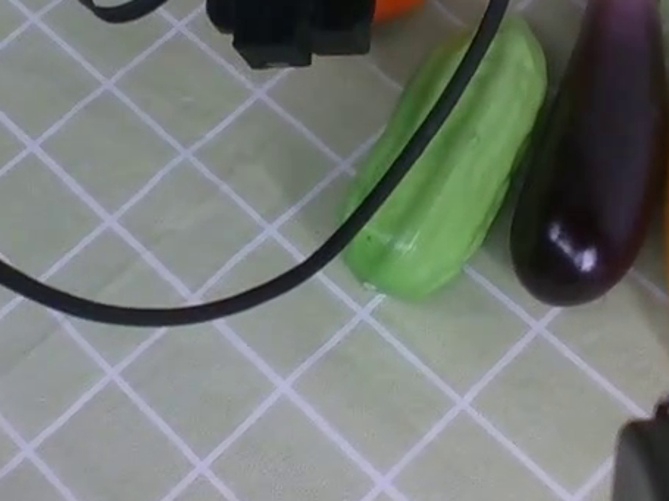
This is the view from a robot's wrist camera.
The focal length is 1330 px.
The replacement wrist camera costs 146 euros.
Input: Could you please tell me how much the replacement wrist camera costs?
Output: 146 euros
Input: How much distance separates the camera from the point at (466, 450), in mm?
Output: 459mm.
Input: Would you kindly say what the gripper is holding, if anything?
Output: Nothing that can be seen
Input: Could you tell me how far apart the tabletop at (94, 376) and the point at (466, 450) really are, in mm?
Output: 133mm.
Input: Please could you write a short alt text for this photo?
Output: A black cable loops above a pale surface with a grid of white lines, where colourful produce-like items are laid out.
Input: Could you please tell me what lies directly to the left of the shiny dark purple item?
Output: A ridged, light green vegetable-shaped item lies directly to its left.
